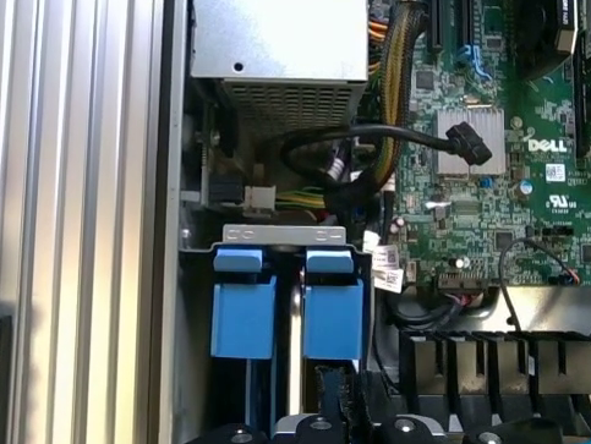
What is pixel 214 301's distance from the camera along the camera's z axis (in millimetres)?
173

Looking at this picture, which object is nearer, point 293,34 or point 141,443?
point 293,34

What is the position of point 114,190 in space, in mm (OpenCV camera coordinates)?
(-127, -22, 341)

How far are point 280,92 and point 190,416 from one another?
137mm

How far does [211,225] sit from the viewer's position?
19.5cm

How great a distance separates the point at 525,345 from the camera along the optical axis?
237mm

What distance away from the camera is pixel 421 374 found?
23.5cm

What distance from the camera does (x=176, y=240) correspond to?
163 mm

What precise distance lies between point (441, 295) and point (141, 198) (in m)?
0.214

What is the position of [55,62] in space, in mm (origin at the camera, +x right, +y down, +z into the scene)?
(-172, -114, 345)

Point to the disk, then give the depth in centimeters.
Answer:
(333, 313), 17.5 centimeters

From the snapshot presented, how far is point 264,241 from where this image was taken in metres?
0.175

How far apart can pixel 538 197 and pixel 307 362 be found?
0.219 meters

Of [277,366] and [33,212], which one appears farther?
[33,212]

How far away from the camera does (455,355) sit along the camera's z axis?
9.30 inches

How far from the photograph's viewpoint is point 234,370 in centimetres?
20.8

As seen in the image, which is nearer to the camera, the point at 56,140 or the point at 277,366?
the point at 277,366

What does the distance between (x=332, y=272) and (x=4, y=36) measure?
1.043 feet
